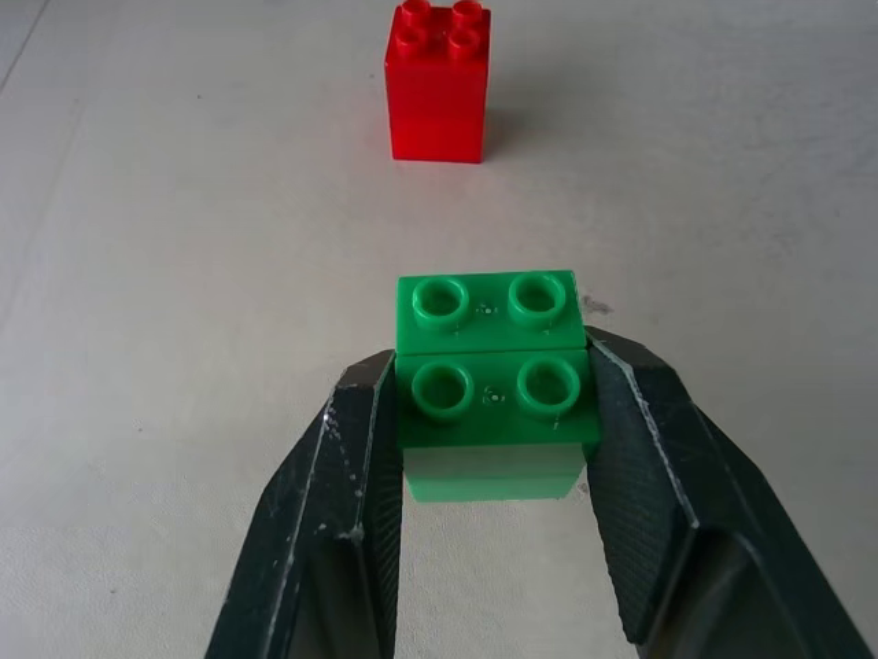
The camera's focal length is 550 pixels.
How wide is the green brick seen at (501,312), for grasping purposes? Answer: About 14 mm
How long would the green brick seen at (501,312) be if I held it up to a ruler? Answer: About 32 mm
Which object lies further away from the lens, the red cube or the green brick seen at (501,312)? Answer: The red cube
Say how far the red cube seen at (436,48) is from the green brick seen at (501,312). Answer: About 102 mm
